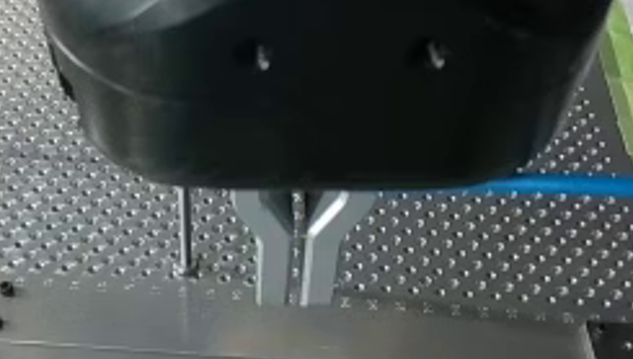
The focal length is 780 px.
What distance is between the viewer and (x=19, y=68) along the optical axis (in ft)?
2.420

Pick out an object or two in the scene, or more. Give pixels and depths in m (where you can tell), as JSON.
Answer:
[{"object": "cable", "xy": [621, 187]}, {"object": "smooth rail", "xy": [197, 357], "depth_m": 0.527}]

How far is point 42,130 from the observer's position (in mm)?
678

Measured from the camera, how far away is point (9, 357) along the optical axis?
0.508 m

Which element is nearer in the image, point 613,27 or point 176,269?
point 176,269

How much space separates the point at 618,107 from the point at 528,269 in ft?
0.800

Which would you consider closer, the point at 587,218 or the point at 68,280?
the point at 68,280

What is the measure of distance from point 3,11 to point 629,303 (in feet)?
2.114

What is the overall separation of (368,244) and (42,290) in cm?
25.0

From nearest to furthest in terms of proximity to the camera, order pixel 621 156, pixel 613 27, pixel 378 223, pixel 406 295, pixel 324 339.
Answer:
pixel 324 339, pixel 406 295, pixel 378 223, pixel 621 156, pixel 613 27

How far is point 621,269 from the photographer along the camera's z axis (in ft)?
2.056

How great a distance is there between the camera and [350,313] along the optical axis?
0.567 meters

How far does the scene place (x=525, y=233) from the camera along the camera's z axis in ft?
2.116

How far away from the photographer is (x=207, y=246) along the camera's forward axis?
1.969 feet

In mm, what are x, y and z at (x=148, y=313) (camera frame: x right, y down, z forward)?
(-120, 96, 549)

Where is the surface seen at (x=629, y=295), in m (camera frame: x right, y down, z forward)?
(0.231, 0.088, 0.608)

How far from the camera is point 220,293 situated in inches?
22.45

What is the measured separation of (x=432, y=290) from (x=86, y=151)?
1.026 feet
